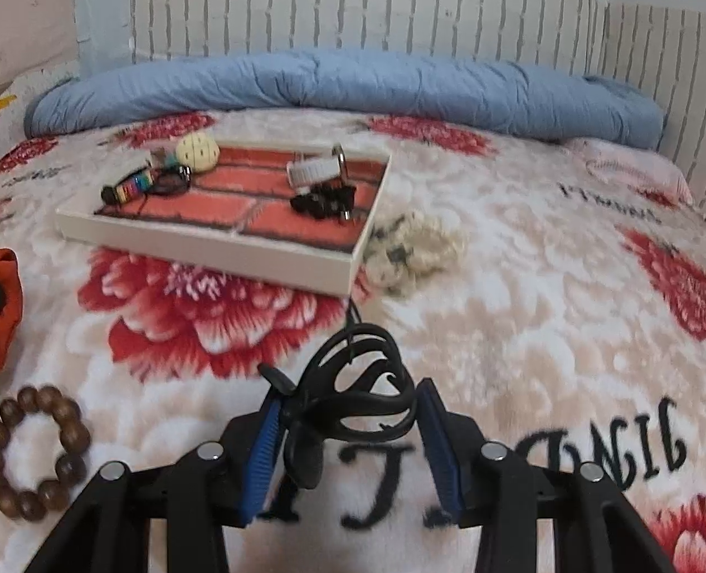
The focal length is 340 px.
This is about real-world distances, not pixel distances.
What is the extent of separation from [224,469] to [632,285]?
0.401m

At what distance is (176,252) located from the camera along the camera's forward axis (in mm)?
251

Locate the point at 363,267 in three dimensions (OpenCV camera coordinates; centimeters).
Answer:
(0.9, -1.6, 28.0)

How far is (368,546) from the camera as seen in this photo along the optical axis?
11.9cm

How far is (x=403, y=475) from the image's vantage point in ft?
0.486

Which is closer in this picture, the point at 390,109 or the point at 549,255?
the point at 549,255

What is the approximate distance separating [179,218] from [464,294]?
27.9 cm

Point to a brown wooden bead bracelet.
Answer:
[35, 451]

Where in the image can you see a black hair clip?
[355,393]

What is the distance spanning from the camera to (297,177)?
0.363 meters

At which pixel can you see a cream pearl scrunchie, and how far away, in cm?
(414, 254), 27.1 cm

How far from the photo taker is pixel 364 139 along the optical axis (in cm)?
53.5

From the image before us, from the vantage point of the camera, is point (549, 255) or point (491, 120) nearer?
point (549, 255)

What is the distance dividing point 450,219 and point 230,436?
1.028 feet

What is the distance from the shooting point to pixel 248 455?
0.074m

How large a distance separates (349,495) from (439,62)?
0.951 metres

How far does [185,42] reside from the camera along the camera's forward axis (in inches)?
36.16

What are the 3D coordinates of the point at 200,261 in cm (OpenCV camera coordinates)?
(-12.0, -2.0, 25.3)

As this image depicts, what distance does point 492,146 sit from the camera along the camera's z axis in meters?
0.616

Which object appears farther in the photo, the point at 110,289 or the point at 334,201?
the point at 334,201
